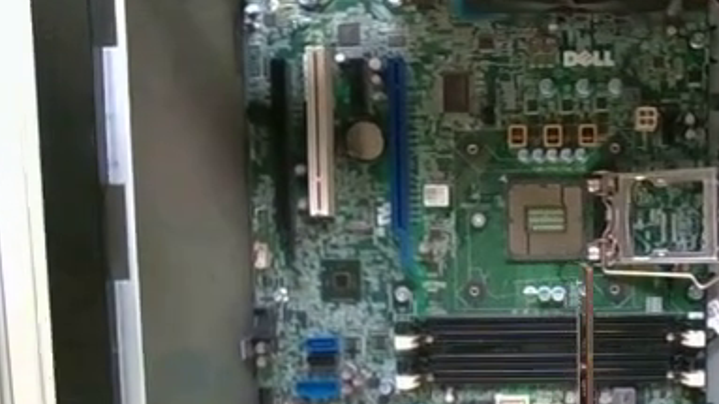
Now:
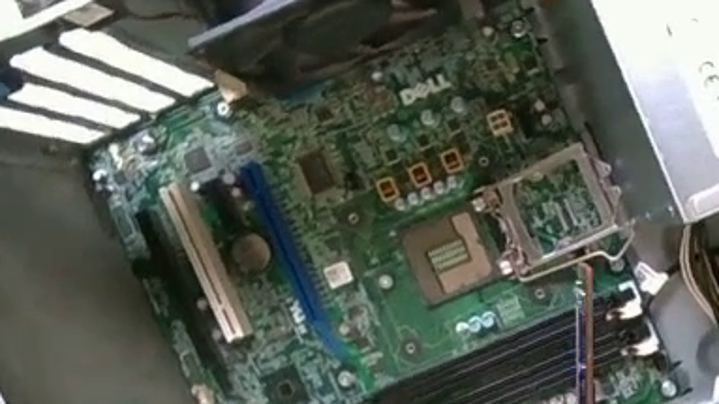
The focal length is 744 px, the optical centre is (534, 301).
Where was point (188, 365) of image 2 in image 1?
[260, 220]
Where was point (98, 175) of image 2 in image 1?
[250, 9]
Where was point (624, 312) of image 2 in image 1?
[687, 339]
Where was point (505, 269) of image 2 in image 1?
[593, 255]
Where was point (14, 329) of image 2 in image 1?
[141, 121]
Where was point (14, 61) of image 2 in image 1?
out of view
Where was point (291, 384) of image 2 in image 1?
[349, 278]
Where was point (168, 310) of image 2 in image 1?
[262, 161]
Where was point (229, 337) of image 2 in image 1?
[313, 211]
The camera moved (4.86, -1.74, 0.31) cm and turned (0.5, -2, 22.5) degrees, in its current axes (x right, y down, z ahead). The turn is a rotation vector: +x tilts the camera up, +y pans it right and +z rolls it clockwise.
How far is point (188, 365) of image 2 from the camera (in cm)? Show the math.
In image 1: (260, 220)
Lens distortion: small
With the camera's turn undone = (260, 220) rotated by (-0.5, 2, -22.5) degrees = (280, 332)
Parallax in x = 280 - 188 = 92 px
Pixels from centre = 280 - 534 = -254 px
Depth = (focal length × move right - pixels from centre × move ahead) / parallax = (744 × 4.86 - (-254) × 0.31) / 92 = (3615.84 - (-78.74)) / 92 = 3694.58 / 92 = 40.2 cm
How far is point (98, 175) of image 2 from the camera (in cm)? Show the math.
In image 1: (250, 9)
Lens distortion: small
With the camera's turn undone = (250, 9) rotated by (-0.5, 2, -22.5) degrees = (193, 144)
Parallax in x = 193 - 98 = 95 px
Pixels from centre = 193 - 534 = -341 px
Depth = (focal length × move right - pixels from centre × move ahead) / parallax = (744 × 4.86 - (-341) × 0.31) / 95 = (3615.84 - (-105.71)) / 95 = 3721.55 / 95 = 39.2 cm
